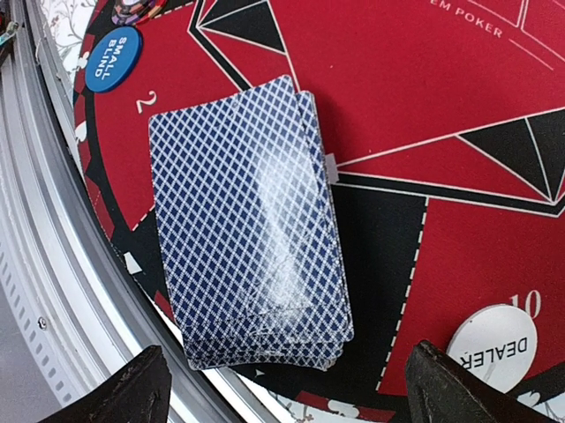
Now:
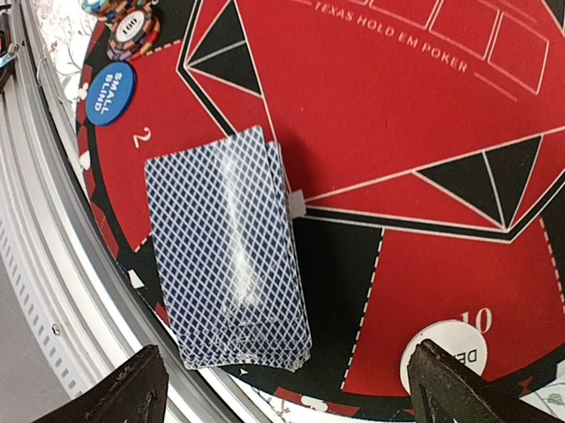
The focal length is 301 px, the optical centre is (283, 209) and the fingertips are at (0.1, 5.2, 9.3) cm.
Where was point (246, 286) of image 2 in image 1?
[270, 263]
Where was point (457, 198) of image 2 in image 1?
[503, 166]
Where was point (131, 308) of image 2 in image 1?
[127, 300]
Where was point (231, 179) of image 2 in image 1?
[253, 135]
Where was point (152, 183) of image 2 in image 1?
[157, 141]
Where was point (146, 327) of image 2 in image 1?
[143, 321]
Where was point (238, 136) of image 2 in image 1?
[262, 87]
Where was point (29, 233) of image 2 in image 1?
[17, 216]
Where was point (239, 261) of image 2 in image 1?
[262, 232]
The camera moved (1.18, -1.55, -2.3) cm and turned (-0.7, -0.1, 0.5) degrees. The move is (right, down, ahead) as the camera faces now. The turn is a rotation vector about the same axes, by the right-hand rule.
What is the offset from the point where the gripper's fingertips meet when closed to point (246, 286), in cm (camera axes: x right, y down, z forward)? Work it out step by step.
Same point in image 1: (270, 263)
Lens distortion: small
Without the rotation = (270, 263) rotated by (0.7, 0.1, -0.5) degrees = (271, 259)
Disparity in y = 259 - 286 = -27 px
Pixels from centre = 259 - 209 = 50 px
Depth = (focal length * move down - pixels from centre * move ahead) / disparity = (301 * (-1.55) - 50 * (-2.3)) / (-27) = (-466.55 - (-115)) / (-27) = -351.55 / (-27) = 13.0 cm
Right of the camera = (x - centre x) * depth / focal length = (246 - 283) * 13.0 / 301 = -1.6 cm
Down from the camera = (y - centre y) * depth / focal length = (286 - 209) * 13.0 / 301 = 3.3 cm
From the fingertips = (right, down, depth) - fingertips = (-1.6, 3.3, 13.0) - (0.1, 5.2, 9.3) = (-1.7, -1.9, 3.7) cm
Between the fingers? no
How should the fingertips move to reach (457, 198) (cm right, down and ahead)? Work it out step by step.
Same point in image 1: (503, 166)
Lens distortion: too large to triangulate
Depth by eye ≈ 12.8 cm
Right of the camera ≈ 8.3 cm
Down from the camera ≈ -0.5 cm
From the fingertips = (right, down, depth) - fingertips = (8.3, -0.5, 12.8) - (0.1, 5.2, 9.3) = (8.2, -5.7, 3.5) cm
Between the fingers? no
